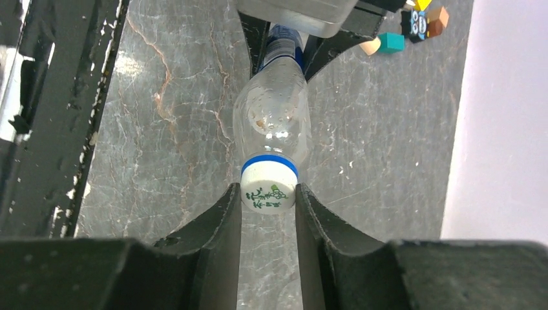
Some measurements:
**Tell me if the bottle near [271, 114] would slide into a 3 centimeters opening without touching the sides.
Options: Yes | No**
No

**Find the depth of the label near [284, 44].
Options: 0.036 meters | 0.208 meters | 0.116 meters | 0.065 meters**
0.208 meters

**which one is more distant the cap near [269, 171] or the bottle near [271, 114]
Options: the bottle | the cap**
the bottle

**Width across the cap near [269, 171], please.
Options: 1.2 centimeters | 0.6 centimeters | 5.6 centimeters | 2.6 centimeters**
2.6 centimeters

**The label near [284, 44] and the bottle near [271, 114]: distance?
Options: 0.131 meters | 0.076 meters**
0.076 meters

